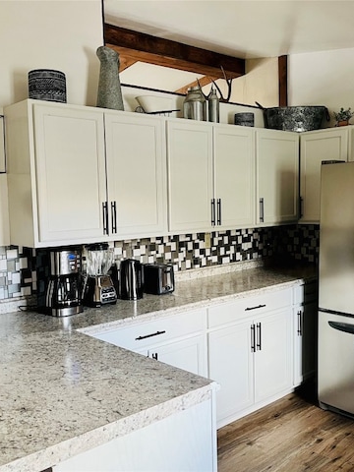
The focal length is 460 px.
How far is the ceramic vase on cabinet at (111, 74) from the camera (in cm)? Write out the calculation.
Endpoints: (110, 47), (110, 109)
True size ≈ 36.5 cm
Size in pixels = 109 - 47 = 62 px
Distance = focal length · true size / size in pixels = 460 · 36.5 / 62 = 270.8 cm
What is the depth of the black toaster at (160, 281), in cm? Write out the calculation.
Endpoints: (143, 279), (175, 279)
True size ≈ 20.4 cm
Size in pixels = 175 - 143 = 32 px
Distance = focal length · true size / size in pixels = 460 · 20.4 / 32 = 293.2 cm
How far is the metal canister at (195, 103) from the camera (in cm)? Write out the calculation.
Endpoints: (196, 85), (196, 120)
True size ≈ 24.1 cm
Size in pixels = 120 - 85 = 35 px
Distance = focal length · true size / size in pixels = 460 · 24.1 / 35 = 316.7 cm
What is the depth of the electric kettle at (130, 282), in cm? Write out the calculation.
Endpoints: (130, 258), (131, 300)
True size ≈ 25.5 cm
Size in pixels = √((131 - 130)² + (300 - 258)²) = 42 px
Distance = focal length · true size / size in pixels = 460 · 25.5 / 42 = 279.3 cm
